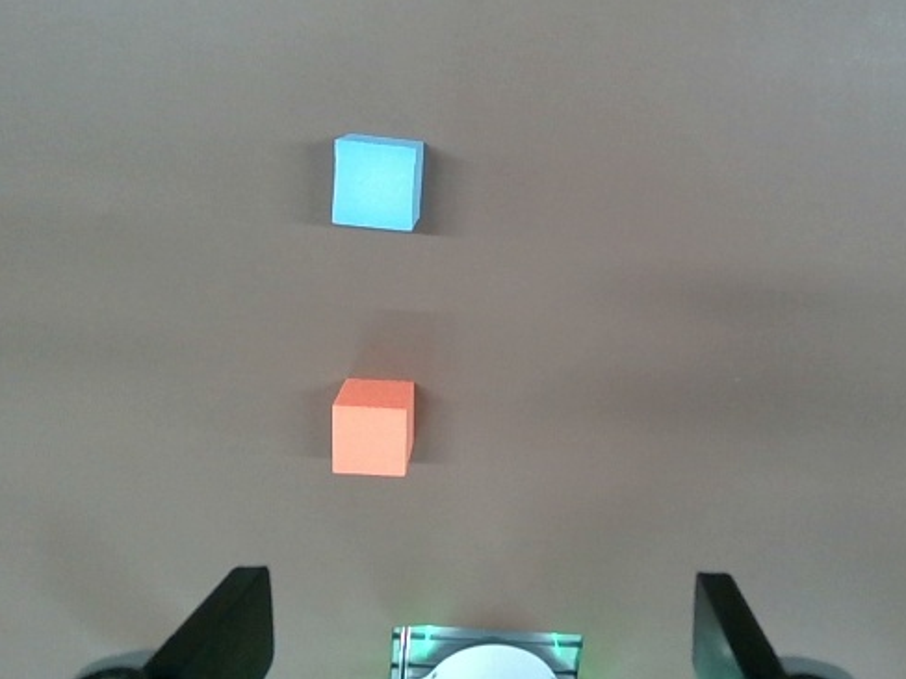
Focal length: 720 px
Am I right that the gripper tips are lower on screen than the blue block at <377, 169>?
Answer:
yes
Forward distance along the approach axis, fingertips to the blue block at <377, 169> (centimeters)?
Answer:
37.5 centimeters
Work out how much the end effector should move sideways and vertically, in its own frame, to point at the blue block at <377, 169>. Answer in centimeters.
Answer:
left by 10.1 centimeters, up by 13.0 centimeters
